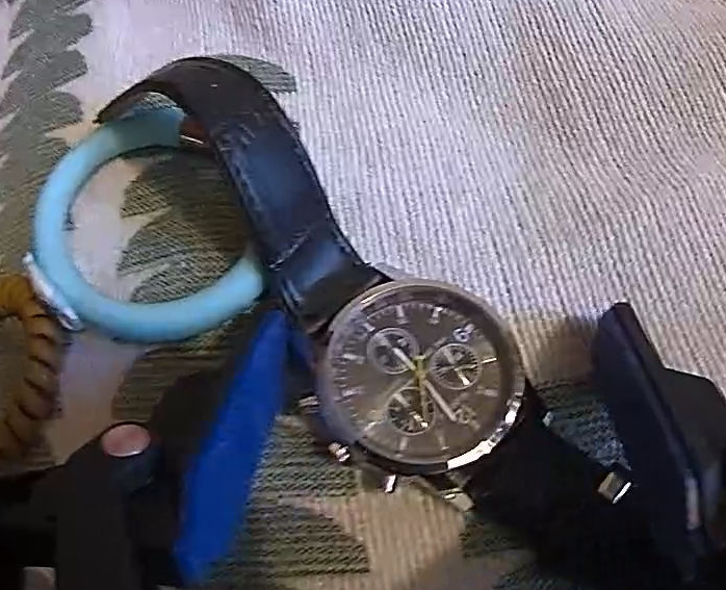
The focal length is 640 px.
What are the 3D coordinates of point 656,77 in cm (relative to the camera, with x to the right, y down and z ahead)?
(6.9, -5.0, 13.4)

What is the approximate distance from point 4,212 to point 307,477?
0.400 ft

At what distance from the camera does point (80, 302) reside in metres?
0.12

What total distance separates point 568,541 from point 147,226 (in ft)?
0.36

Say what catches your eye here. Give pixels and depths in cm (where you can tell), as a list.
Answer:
- light blue bangle (137, 247)
- dark-faced wristwatch (419, 377): 11.2 cm

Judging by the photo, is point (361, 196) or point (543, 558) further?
point (361, 196)

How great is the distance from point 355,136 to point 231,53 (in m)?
0.05

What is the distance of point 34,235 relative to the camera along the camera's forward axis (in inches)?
5.18

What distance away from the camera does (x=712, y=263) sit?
0.12 m

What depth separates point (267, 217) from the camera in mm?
120

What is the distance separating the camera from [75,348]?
13.3 cm

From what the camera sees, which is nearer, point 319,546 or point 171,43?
point 319,546

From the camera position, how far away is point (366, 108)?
151 millimetres

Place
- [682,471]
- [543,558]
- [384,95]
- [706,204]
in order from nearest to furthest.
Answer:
[682,471], [543,558], [706,204], [384,95]

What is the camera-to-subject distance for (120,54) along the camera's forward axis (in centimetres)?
16.9

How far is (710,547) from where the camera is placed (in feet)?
0.20

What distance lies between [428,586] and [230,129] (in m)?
0.09

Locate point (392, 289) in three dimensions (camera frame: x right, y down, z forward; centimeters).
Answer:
(0.5, -0.1, 11.7)
